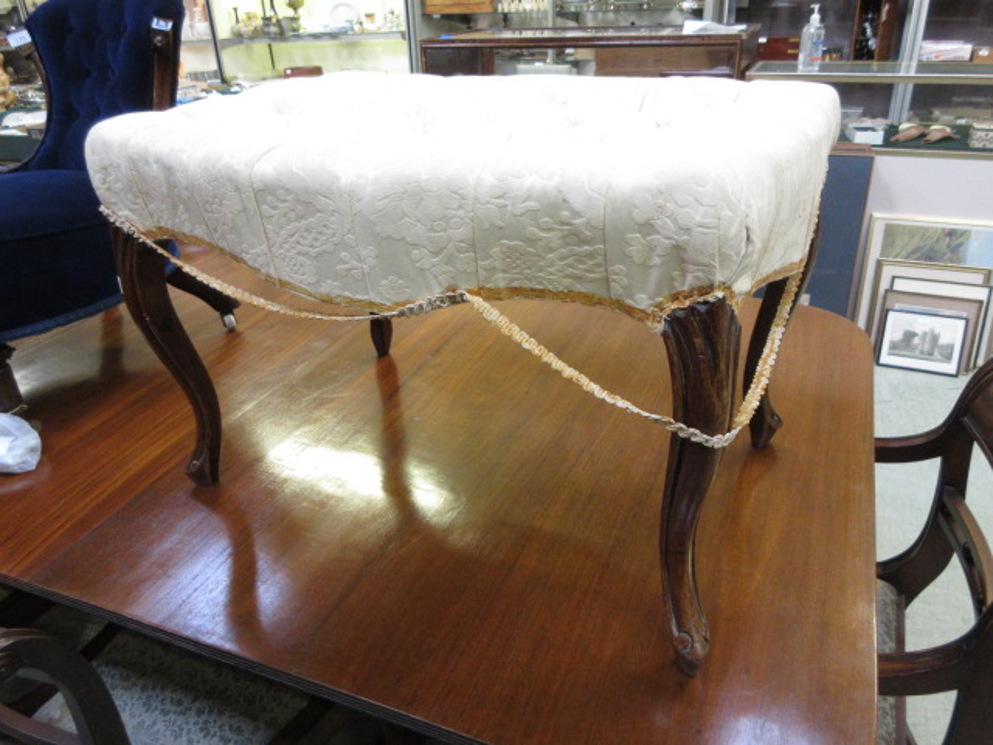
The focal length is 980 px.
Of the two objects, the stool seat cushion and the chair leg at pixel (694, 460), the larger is the stool seat cushion.
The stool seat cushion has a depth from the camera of 77 centimeters.
